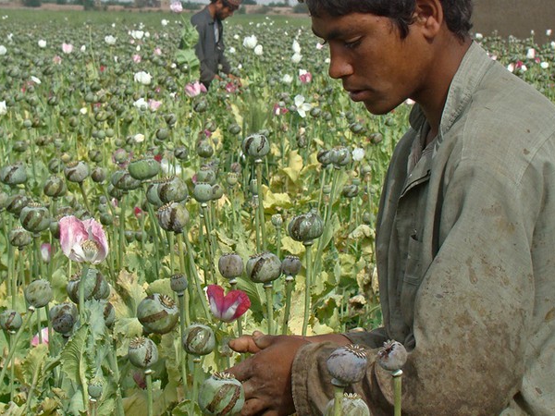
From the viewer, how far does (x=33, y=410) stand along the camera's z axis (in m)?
2.08

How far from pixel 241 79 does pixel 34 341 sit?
565 centimetres

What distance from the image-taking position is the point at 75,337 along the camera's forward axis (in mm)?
1701

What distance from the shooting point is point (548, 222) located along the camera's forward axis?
153cm

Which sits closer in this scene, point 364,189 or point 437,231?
point 437,231

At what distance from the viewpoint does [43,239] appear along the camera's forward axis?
3284 mm

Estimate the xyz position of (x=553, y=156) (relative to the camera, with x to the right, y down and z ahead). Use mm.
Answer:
(425, -79, 1515)

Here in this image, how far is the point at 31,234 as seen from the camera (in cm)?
230

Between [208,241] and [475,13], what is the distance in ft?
30.5

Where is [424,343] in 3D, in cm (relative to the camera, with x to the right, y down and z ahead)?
(21, 20, 143)

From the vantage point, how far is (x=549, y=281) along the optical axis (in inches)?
61.2

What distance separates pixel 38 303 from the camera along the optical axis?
1.93 m

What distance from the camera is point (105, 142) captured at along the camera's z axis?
503 cm

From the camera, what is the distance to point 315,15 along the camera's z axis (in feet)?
5.63

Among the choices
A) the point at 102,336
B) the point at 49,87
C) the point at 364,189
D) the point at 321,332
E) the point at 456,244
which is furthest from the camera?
the point at 49,87

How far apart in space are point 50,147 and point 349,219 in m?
1.98

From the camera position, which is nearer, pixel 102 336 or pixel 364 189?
pixel 102 336

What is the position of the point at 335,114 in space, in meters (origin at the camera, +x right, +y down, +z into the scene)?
(0.36, -0.58, 6.06)

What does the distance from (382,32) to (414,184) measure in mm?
262

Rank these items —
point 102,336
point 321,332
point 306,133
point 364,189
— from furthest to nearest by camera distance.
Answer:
point 306,133
point 364,189
point 321,332
point 102,336

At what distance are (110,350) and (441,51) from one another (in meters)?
0.77

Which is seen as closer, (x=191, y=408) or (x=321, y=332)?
(x=191, y=408)

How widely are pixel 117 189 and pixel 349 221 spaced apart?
1.12 m
